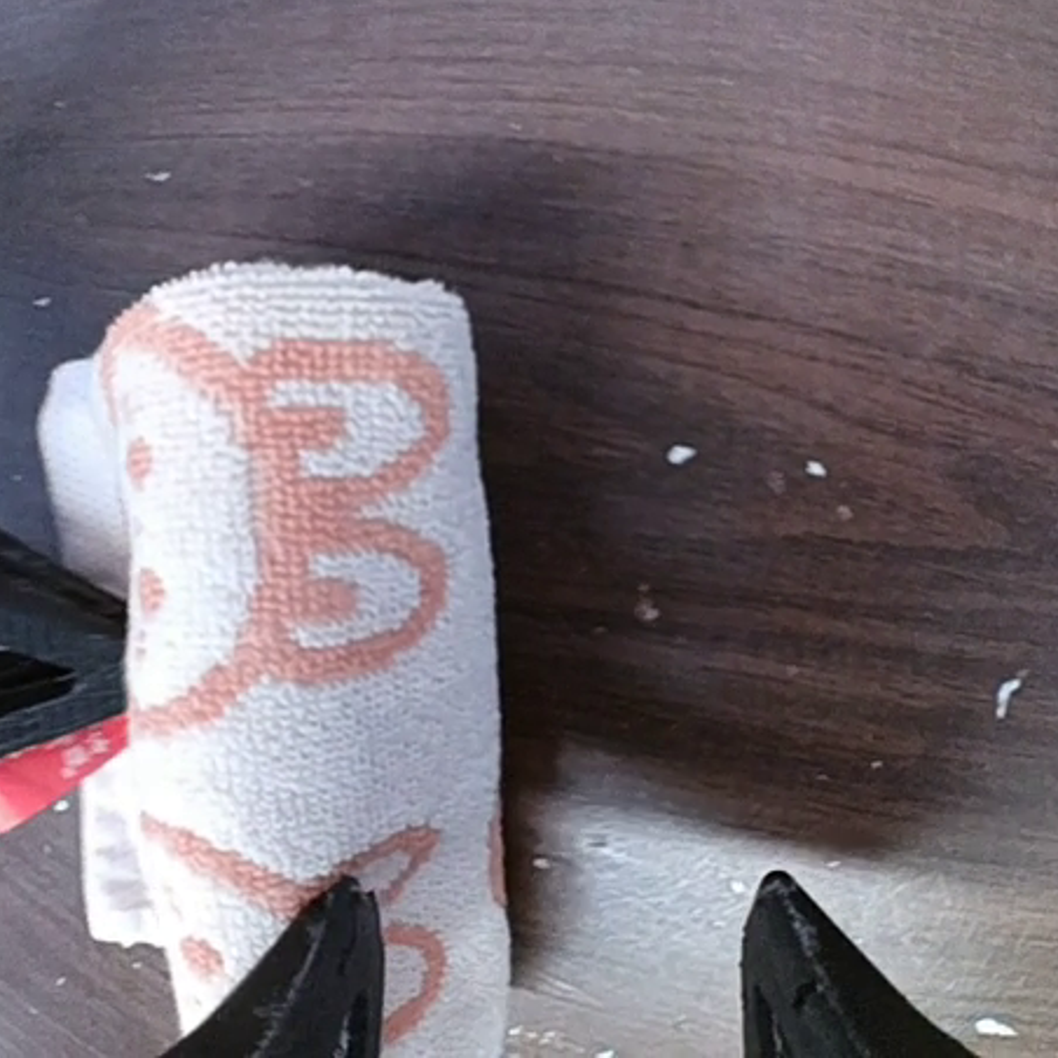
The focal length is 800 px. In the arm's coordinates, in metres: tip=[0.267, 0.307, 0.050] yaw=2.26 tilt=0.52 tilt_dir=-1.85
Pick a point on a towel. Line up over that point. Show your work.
Towel: pixel (260, 448)
Where the gripper would land: (627, 810)
Error right in the picture ~ -0.025 m
Error up in the picture ~ 0.059 m
Picture right, in the arm's axes = (cos(yaw), sin(yaw)) = (cos(2.26), sin(2.26)) = (-0.636, 0.772)
Picture up, in the arm's axes = (-sin(yaw), cos(yaw)) = (-0.772, -0.636)
Move = error right * picture right + error up * picture up = -0.025 * (-0.636, 0.772) + 0.059 * (-0.772, -0.636) = (-0.030, -0.057) m
New position = tip + move = (0.267, 0.307) + (-0.030, -0.057) = (0.237, 0.250) m
Distance to move = sqrt((-0.030)**2 + (-0.057)**2) = 0.064 m
Lined up before moving (within 0.02 m)? 0.064 >= 0.02, so no
